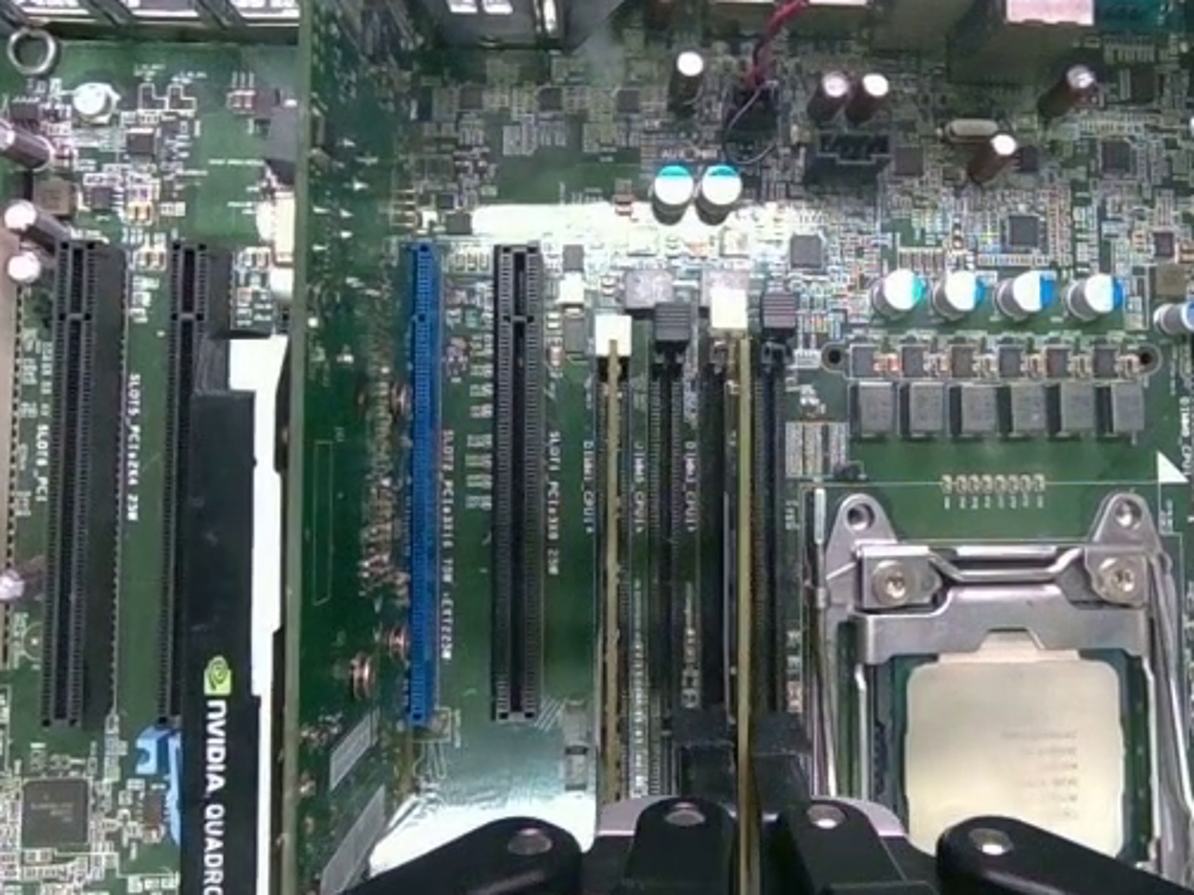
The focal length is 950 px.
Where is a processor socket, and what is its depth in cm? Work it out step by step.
Location: (1007, 722)
Edge pixels: (905, 741), (1123, 743)
Size in the image = √((1123 − 905)² + (743 − 741)²) = 218 px
True size ≈ 4.3 cm
Depth = focal length × true size / size in the image = 950 × 4.3 / 218 = 18.7 cm
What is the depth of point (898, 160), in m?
0.195
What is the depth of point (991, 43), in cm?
18.0
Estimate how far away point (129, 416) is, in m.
0.181
